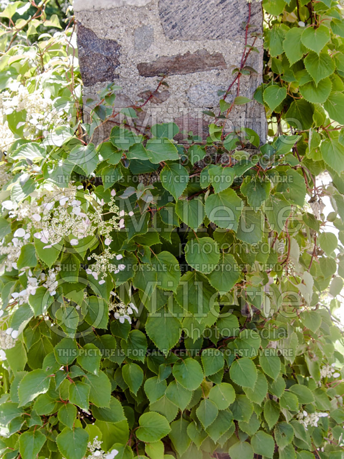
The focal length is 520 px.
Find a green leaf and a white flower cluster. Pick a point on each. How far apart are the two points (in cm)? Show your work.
Green leaf: pixel (195, 294), depth ≈ 103.7 cm
White flower cluster: pixel (104, 265), depth ≈ 99.7 cm
Gap across the image ≈ 18.7 cm
Depth gap = 103.7 − 99.7 = 4.0 cm
Total distance = √(gap across the image² + depth gap²) = √(18.7² + 4.0²) = 19.1 cm
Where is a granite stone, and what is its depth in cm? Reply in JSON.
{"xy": [183, 63], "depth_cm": 108.3}
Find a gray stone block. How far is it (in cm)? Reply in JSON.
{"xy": [96, 57], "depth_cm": 108.5}
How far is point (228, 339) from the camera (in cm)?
112.4
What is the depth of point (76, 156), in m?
0.951
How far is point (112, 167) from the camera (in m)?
0.994
